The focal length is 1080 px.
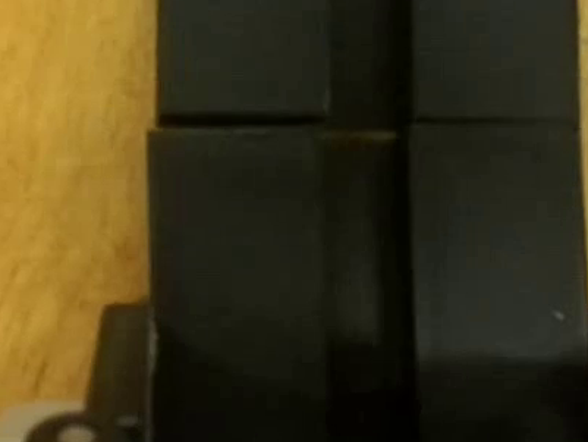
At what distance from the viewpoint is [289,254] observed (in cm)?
15.4

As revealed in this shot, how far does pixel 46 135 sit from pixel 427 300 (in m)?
0.064

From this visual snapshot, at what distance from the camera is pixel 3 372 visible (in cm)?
16.4

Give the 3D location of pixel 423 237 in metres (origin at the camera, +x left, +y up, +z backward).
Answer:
(-0.018, -0.002, -0.157)

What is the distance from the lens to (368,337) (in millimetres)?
161

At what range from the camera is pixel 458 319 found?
0.514 feet

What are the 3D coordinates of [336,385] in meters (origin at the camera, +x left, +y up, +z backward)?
(-0.006, -0.024, -0.160)

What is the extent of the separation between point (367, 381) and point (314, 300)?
1.6 cm

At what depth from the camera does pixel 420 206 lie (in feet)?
0.516

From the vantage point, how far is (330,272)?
0.161 meters

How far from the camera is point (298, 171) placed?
0.508 ft

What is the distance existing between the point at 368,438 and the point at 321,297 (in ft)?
0.075

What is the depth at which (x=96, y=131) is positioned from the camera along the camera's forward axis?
6.66 inches

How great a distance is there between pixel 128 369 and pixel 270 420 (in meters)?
0.025

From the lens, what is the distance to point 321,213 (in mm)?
155

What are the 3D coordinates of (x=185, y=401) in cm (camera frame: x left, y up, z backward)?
(1.5, -2.5, -15.1)

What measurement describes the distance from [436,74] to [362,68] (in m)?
0.012

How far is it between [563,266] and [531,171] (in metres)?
0.014
